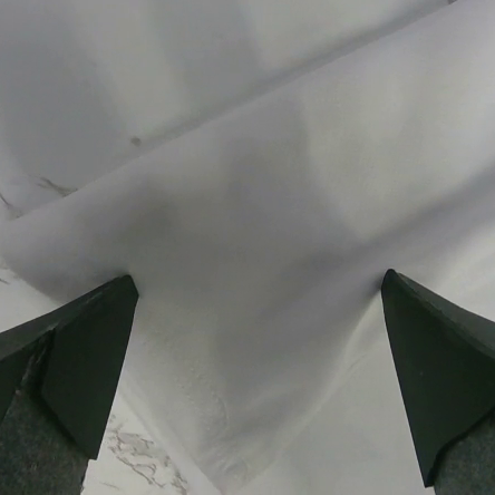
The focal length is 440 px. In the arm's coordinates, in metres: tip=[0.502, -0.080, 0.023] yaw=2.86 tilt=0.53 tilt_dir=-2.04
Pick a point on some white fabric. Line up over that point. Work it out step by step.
White fabric: pixel (440, 155)
Spot straight below the gripper: (253, 274)
Offset right in the image ≈ 0.064 m
Offset up in the image ≈ 0.041 m
Image right, in the arm's axes = (cos(yaw), sin(yaw)) = (cos(2.86), sin(2.86)) = (-0.961, 0.278)
Image up, in the arm's axes = (-sin(yaw), cos(yaw)) = (-0.278, -0.961)
Move = offset right · image right + offset up · image up = 0.064 · (-0.961, 0.278) + 0.041 · (-0.278, -0.961) = (-0.073, -0.022) m
Target = tip + move = (0.502, -0.080) + (-0.073, -0.022) = (0.429, -0.102) m
Length of the move = √((-0.073)² + (-0.022)²) = 0.076 m
Already lined up (within 0.02 m)? 0.076 ≥ 0.02, so no
